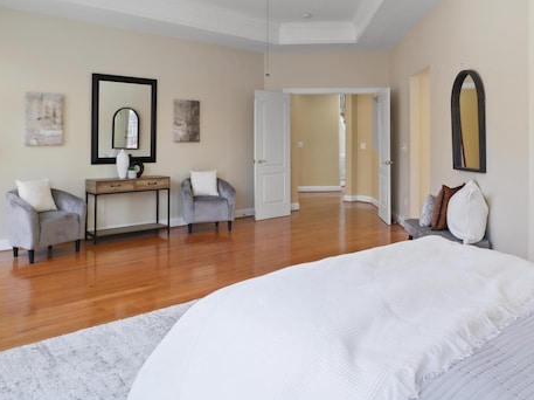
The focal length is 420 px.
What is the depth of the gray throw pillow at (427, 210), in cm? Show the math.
Edges: (430, 193), (424, 227)
Physical size ≈ 32.8 cm
Size in the image = √((430 − 424)² + (227 − 193)²) = 35 px
Distance from the camera = focal length × physical size / size in the image = 420 × 32.8 / 35 = 393.6 cm
